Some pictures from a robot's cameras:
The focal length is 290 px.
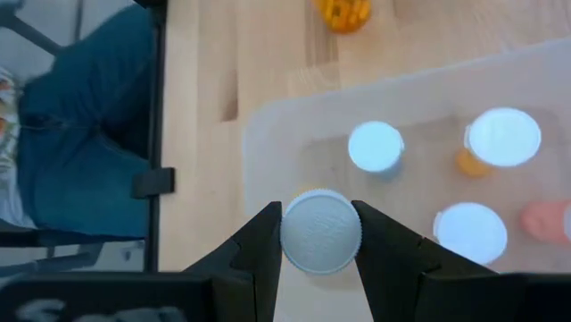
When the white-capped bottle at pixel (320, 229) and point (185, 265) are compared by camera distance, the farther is point (185, 265).
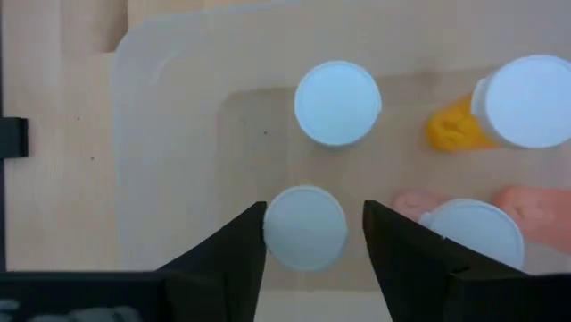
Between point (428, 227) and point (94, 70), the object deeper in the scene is point (94, 70).
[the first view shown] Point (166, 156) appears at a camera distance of 0.29 meters.
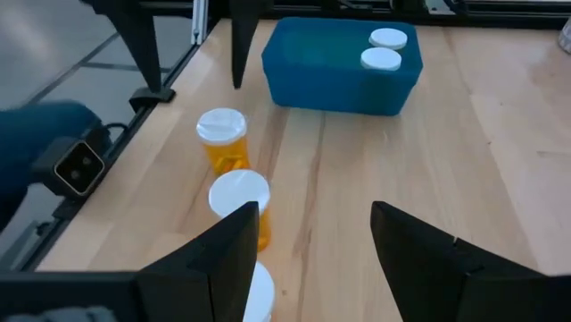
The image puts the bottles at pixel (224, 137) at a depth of 0.25 meters.
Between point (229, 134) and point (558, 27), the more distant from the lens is point (558, 27).
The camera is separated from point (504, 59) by 0.44 meters.
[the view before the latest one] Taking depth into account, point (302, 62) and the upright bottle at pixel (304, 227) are 0.10 meters apart.
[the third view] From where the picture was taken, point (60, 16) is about 2.69 meters away.
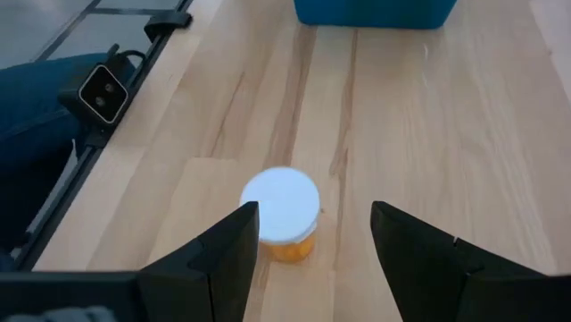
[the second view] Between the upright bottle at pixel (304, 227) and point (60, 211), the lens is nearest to the upright bottle at pixel (304, 227).
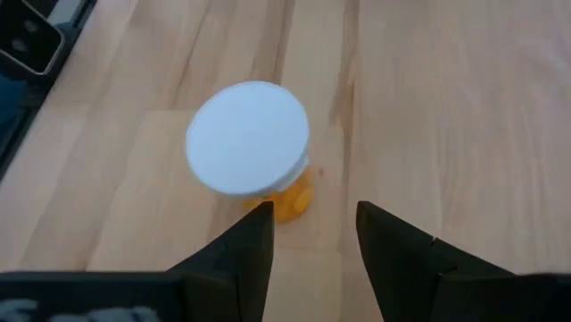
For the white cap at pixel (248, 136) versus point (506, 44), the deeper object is point (506, 44).
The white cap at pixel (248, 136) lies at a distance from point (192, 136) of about 0.02 meters.
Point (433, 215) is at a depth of 0.14 meters.
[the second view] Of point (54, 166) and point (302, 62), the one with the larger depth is point (54, 166).
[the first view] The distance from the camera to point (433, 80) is 0.20 meters.
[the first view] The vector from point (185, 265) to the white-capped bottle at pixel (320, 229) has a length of 0.21 meters.
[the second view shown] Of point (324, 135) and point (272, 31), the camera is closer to point (324, 135).
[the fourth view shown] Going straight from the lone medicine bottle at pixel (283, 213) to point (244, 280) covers 0.07 meters.
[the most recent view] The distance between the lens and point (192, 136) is 0.10 meters.
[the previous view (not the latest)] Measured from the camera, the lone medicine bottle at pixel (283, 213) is 0.16 meters away.
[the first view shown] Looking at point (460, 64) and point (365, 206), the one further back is point (460, 64).
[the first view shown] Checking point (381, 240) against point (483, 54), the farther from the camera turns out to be point (483, 54).
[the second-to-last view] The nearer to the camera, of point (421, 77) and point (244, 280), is point (244, 280).
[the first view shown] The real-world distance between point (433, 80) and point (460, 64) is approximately 0.02 meters.
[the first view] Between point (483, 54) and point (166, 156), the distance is 0.27 meters.
